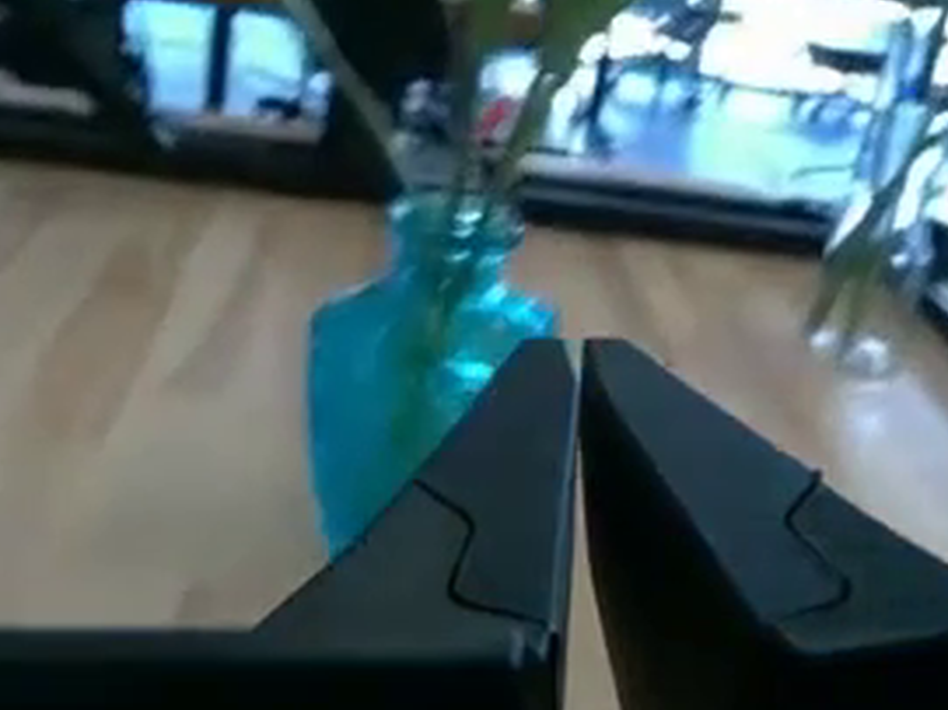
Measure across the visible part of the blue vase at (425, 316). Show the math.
Real size ≈ 10.0 cm
Edges: (307, 442), (517, 221)
Size in pixels = √((517 - 307)² + (442 - 221)²) = 305 px
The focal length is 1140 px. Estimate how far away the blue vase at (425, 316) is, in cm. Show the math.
Distance from the camera = focal length × real size / size in pixels = 1140 × 10.0 / 305 = 37.4 cm
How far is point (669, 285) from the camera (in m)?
0.708
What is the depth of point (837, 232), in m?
0.641
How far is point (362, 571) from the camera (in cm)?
6.3
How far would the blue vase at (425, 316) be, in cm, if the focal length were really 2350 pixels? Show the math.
Distance from the camera = focal length × real size / size in pixels = 2350 × 10.0 / 305 = 77.0 cm
